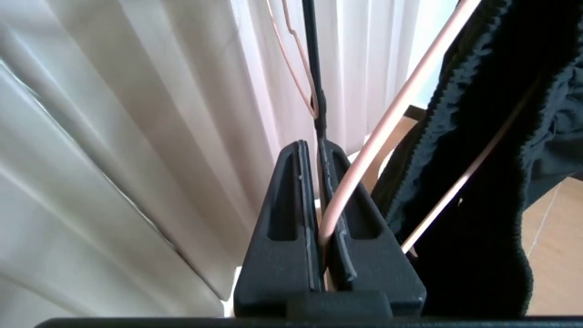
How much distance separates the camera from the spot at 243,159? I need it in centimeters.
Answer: Roughly 85.4 centimeters from the viewpoint.
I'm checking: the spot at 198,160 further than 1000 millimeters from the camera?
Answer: no
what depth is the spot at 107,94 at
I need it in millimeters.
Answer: Roughly 549 millimeters from the viewpoint.
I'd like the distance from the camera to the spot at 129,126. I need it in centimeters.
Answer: It's roughly 60.2 centimeters from the lens.
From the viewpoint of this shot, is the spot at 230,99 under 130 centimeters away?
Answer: yes
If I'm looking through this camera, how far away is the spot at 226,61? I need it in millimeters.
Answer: 674 millimeters from the camera.
